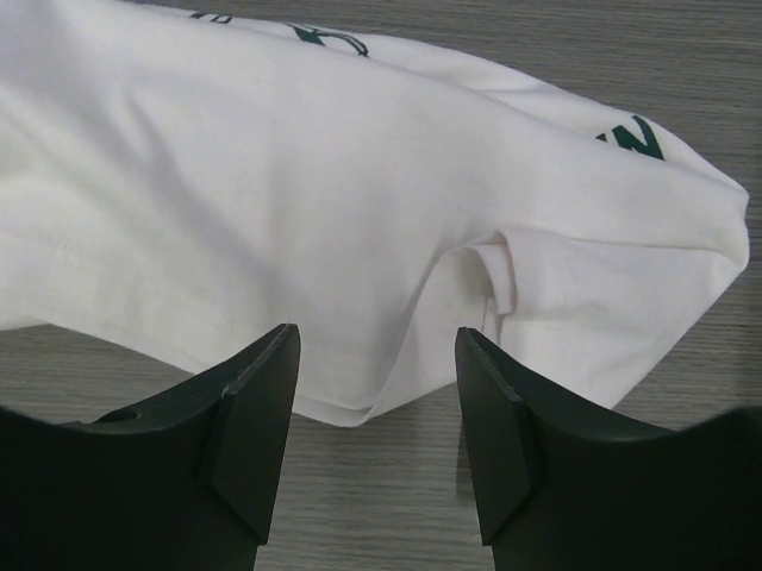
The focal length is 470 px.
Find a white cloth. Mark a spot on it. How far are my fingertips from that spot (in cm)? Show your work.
Where the fingertips would meet: at (374, 341), depth: about 14.9 cm
White cloth: at (212, 183), depth: about 19.3 cm
Forward = object depth - fingertip depth = 19.3 - 14.9 = 4.4 cm
Right of the fingertips: about -6.8 cm
Down from the fingertips: about -6.0 cm
Distance = sqrt(forward^2 + right^2 + down^2) = sqrt(4.4^2 + (-6.8)^2 + (-6.0)^2) = 10.1 cm
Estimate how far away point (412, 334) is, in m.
0.20
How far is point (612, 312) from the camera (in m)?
0.19
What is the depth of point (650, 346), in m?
0.20
